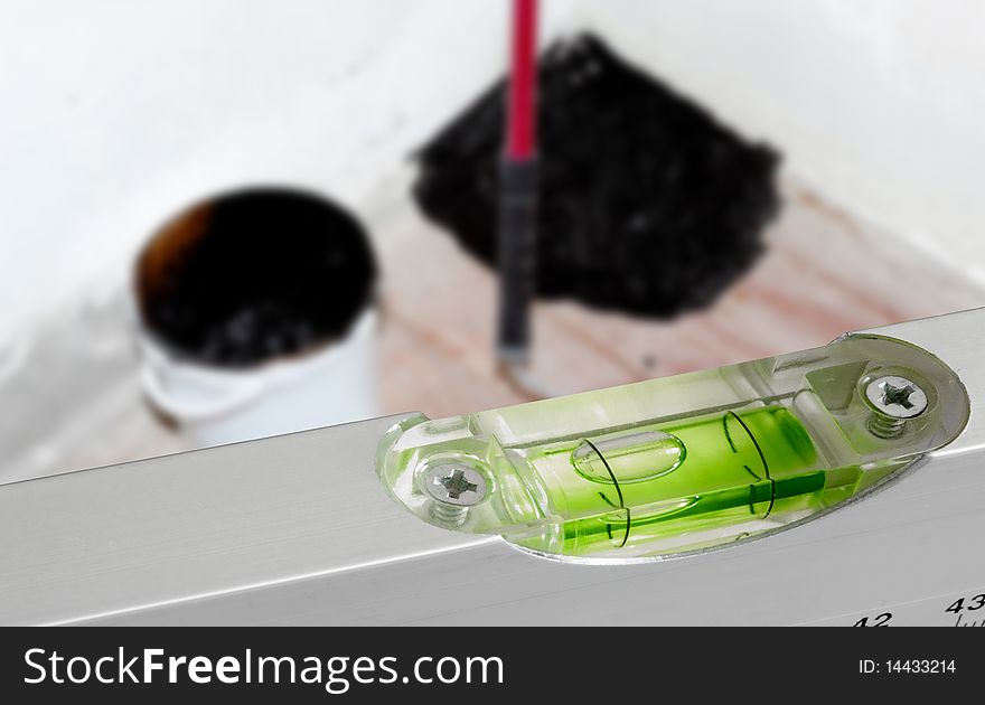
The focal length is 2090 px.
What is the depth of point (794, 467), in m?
1.043
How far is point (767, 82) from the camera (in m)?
2.261
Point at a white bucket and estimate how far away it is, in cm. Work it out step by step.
Pixel: (262, 375)
Opposite edges: (186, 212), (311, 426)
Size in the image = √((311 − 186)² + (426 − 212)²) = 248 px
Physical size ≈ 23.1 cm
Distance = focal length × physical size / size in the image = 2090 × 23.1 / 248 = 194.7 cm
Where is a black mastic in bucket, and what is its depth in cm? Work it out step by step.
Pixel: (254, 278)
Opposite edges: (138, 300), (373, 255)
Size in the image = √((373 − 138)² + (300 − 255)²) = 239 px
Physical size ≈ 22.2 cm
Distance = focal length × physical size / size in the image = 2090 × 22.2 / 239 = 194.1 cm
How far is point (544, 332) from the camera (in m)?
2.164
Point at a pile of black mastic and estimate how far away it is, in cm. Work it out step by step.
Pixel: (612, 187)
Opposite edges: (431, 140), (763, 224)
Size in the image = √((763 − 431)² + (224 − 140)²) = 342 px
Physical size ≈ 36.8 cm
Distance = focal length × physical size / size in the image = 2090 × 36.8 / 342 = 224.9 cm
